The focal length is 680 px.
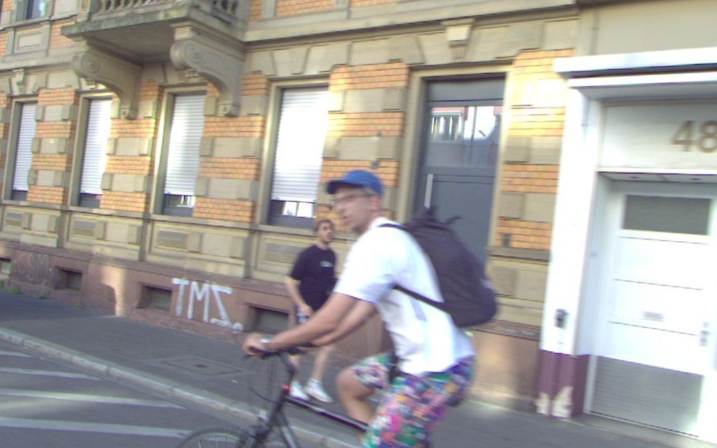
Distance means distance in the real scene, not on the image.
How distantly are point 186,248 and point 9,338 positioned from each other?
10.0 feet

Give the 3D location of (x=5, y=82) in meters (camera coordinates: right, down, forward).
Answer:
(-7.37, -2.81, 14.30)

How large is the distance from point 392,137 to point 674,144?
3.31 metres

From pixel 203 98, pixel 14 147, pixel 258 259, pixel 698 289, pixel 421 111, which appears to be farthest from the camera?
pixel 14 147

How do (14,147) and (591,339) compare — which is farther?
(14,147)

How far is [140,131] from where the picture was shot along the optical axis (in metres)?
11.7

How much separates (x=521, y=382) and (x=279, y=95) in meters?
5.43

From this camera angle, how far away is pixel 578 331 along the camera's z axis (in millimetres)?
7089

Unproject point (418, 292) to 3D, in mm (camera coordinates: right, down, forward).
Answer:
(225, 251, 2547)

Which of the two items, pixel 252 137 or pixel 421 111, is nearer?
pixel 421 111

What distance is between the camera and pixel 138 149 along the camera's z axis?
11567 millimetres

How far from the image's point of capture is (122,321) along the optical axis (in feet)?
36.4

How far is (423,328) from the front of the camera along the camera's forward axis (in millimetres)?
2645

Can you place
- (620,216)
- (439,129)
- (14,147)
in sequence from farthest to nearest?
(14,147) → (439,129) → (620,216)

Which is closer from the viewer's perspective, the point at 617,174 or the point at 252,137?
the point at 617,174

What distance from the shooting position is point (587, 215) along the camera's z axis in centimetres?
720

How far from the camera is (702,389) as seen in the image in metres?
6.85

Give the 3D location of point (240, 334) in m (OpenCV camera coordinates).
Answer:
(-1.70, 1.55, 9.73)

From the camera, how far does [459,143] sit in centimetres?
987

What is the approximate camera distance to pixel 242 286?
9851 millimetres

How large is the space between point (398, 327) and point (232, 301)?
7441 millimetres

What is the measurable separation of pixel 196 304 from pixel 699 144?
7110mm

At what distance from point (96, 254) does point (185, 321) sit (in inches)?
104
